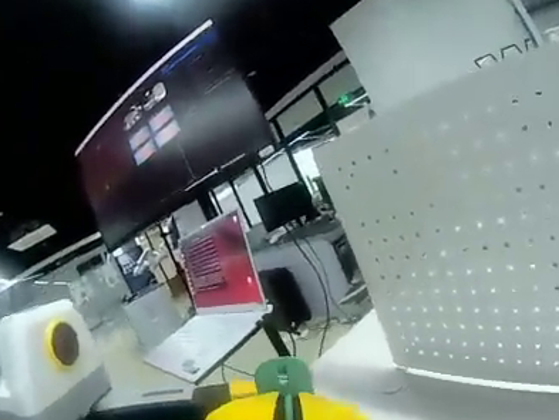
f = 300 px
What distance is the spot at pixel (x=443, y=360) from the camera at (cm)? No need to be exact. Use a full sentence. The estimated depth of the spot at pixel (x=443, y=360) from the camera is 34 centimetres.
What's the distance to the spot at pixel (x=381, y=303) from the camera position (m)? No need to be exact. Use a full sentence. The distance between the lens and the spot at pixel (x=381, y=303) is 0.40 metres.
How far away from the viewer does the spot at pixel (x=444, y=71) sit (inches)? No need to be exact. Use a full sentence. In this image, the depth of the spot at pixel (x=444, y=71) is roughly 85 inches.
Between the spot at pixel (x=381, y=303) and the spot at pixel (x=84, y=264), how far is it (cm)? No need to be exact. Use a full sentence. As the crow flies, the spot at pixel (x=84, y=264) to the spot at pixel (x=381, y=303) is 578 centimetres.
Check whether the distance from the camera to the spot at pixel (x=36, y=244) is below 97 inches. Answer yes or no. no
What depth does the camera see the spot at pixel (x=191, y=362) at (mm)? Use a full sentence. The spot at pixel (x=191, y=362) lies at roughly 563 millimetres from the camera.
